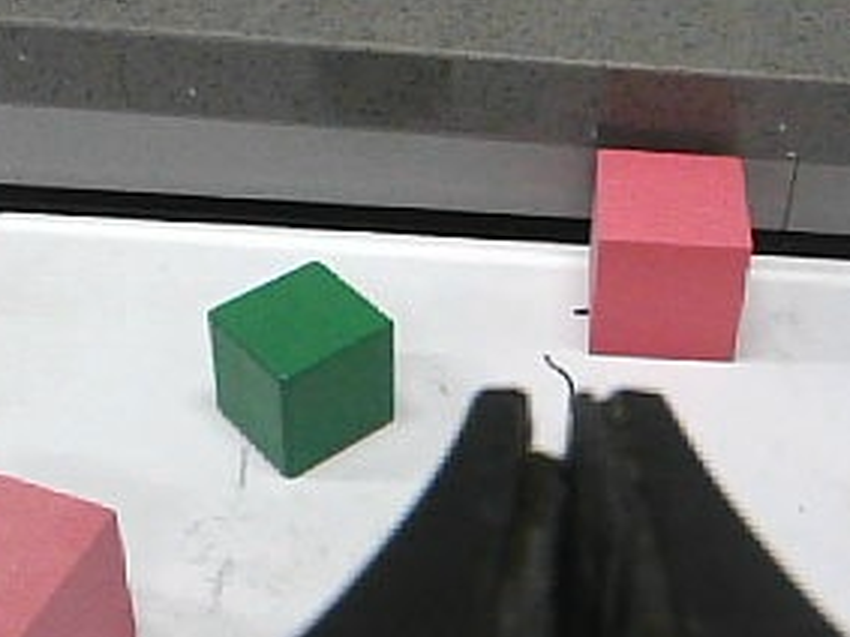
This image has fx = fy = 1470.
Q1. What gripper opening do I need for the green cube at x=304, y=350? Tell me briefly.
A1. Best guess: 7.0 cm.

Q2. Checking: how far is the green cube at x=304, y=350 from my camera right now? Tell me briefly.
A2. Roughly 51.3 cm.

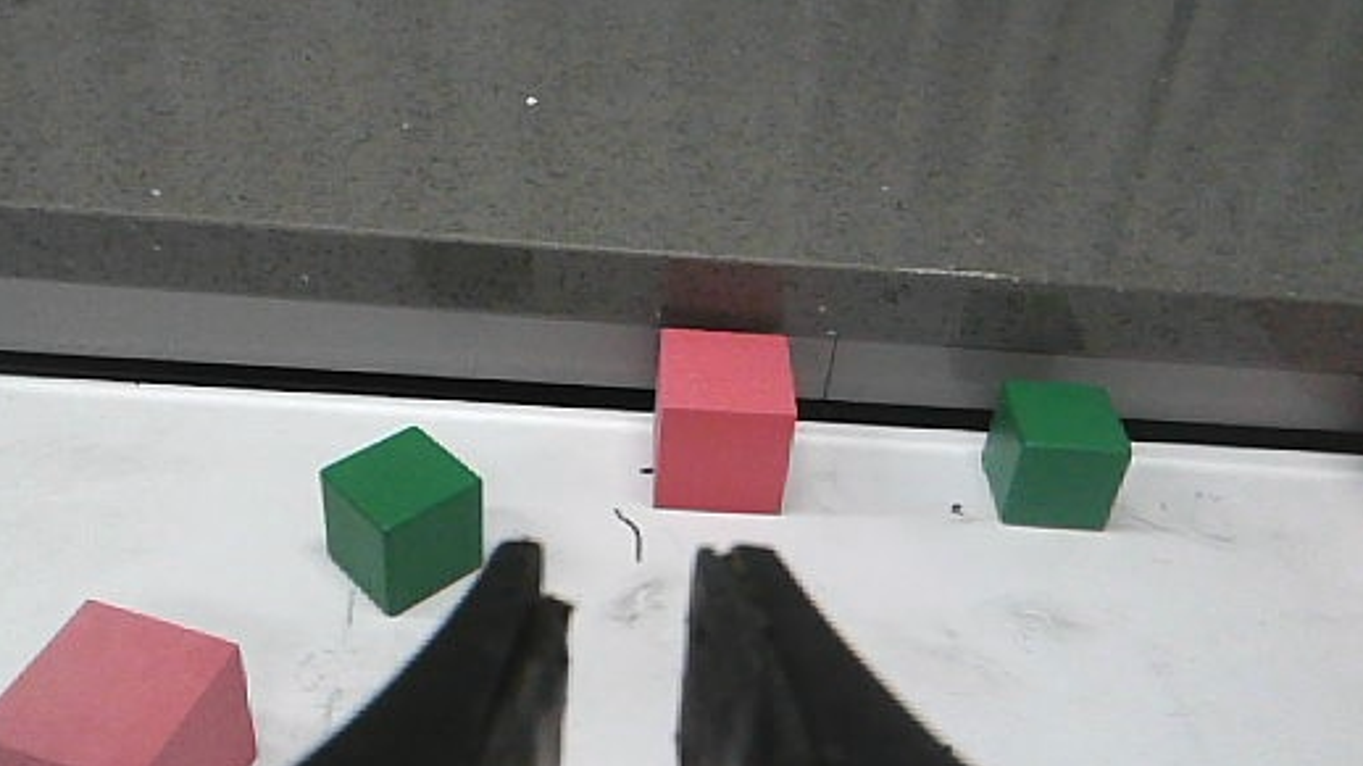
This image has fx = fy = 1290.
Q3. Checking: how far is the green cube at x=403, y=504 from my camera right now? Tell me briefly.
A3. Roughly 51.2 cm.

